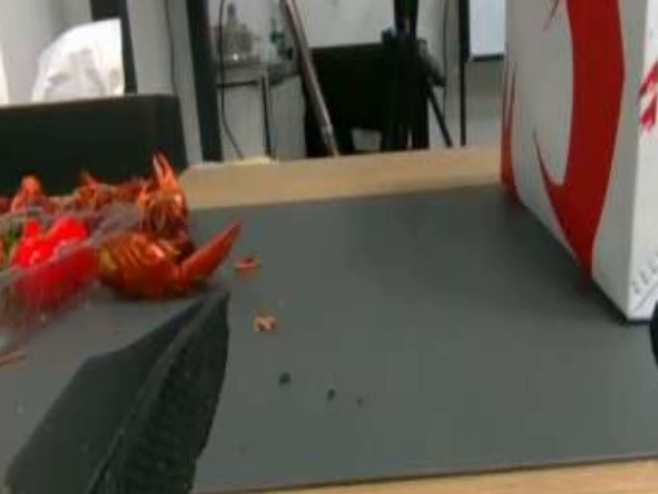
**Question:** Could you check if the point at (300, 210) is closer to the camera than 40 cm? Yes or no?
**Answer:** No.

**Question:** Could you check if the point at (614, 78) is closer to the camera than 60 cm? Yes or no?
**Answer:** Yes.

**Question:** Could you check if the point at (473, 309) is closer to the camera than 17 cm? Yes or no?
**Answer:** No.

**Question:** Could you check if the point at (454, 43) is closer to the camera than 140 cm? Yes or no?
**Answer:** No.

